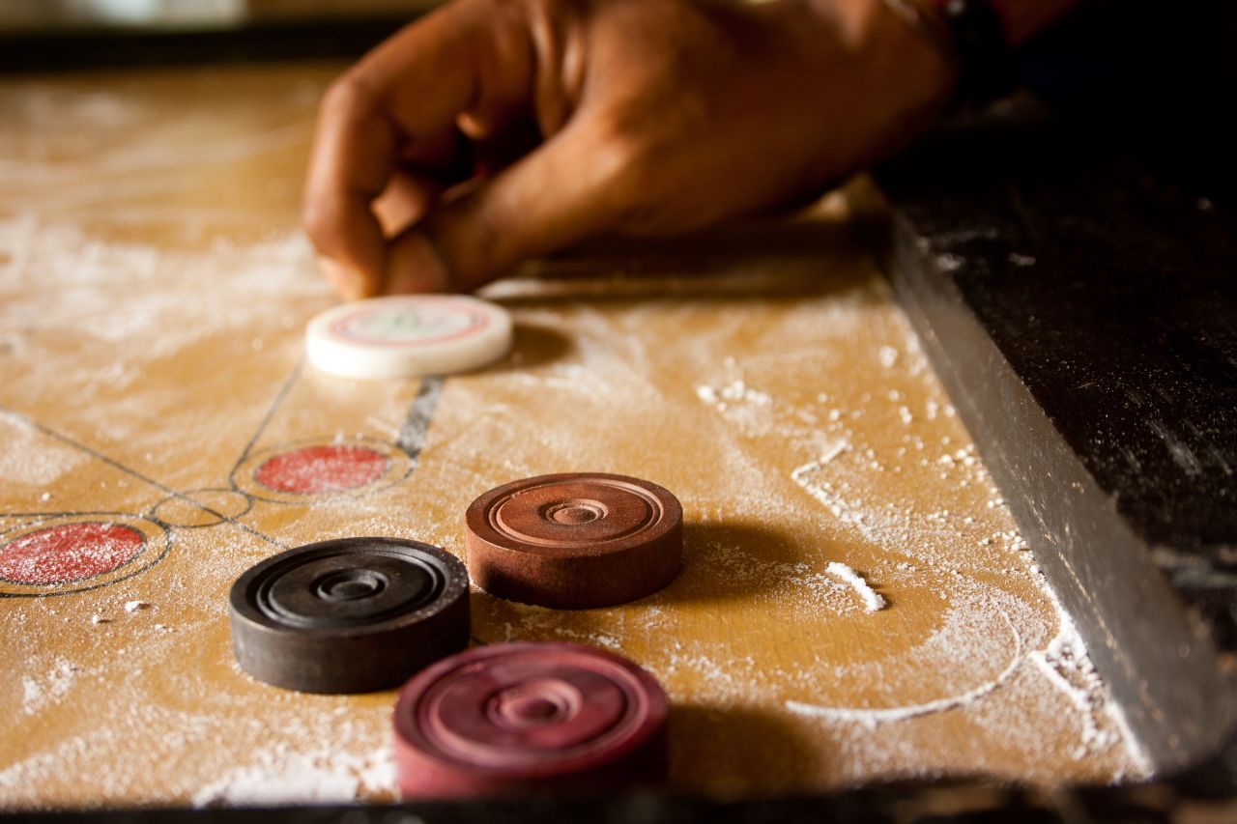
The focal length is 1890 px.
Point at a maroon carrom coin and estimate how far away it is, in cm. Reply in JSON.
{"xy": [529, 724], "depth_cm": 22.4}
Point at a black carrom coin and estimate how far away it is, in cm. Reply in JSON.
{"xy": [349, 615], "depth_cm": 24.5}
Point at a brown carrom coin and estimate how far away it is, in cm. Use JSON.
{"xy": [575, 540], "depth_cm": 26.6}
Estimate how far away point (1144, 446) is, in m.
0.262
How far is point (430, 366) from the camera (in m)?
0.367
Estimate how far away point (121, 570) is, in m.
0.281
